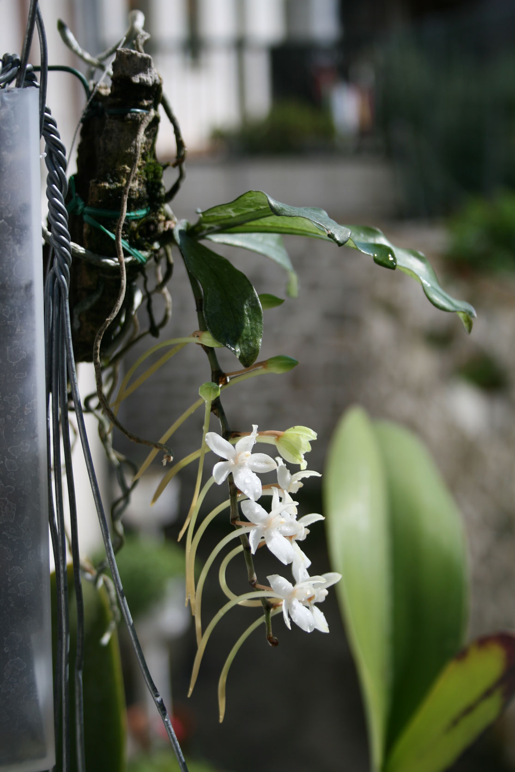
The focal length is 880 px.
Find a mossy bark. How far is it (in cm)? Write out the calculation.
Location: (109, 190)
Edges: (90, 359), (134, 51)
Size in pixels = √((134 - 90)² + (359 - 51)²) = 311 px
Real size ≈ 10.9 cm
Depth = focal length · real size / size in pixels = 880 · 10.9 / 311 = 30.8 cm
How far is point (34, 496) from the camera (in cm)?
27.9
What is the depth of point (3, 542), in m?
0.277
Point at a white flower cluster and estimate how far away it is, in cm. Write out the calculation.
Location: (276, 522)
Edges: (244, 437), (321, 630)
Size in pixels = √((321 - 244)² + (630 - 437)²) = 208 px
Real size ≈ 6.5 cm
Depth = focal length · real size / size in pixels = 880 · 6.5 / 208 = 27.5 cm
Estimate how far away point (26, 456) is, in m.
0.277
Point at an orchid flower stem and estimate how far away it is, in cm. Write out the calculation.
Location: (223, 423)
Edges: (186, 266), (266, 612)
Size in pixels = √((266 - 186)² + (612 - 266)²) = 355 px
Real size ≈ 11.9 cm
Depth = focal length · real size / size in pixels = 880 · 11.9 / 355 = 29.5 cm
